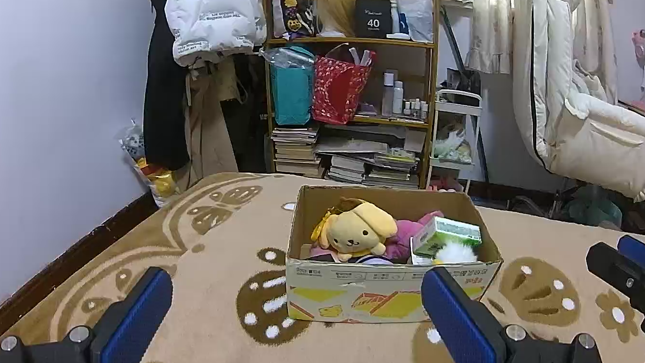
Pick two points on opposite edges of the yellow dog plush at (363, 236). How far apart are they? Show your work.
Real size ≈ 9.5 cm
Opposite edges: (327, 211), (385, 251)
Size in pixels = √((385 − 327)² + (251 − 211)²) = 70 px
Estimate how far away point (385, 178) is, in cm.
126.9
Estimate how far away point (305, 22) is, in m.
1.086
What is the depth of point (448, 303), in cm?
8.2
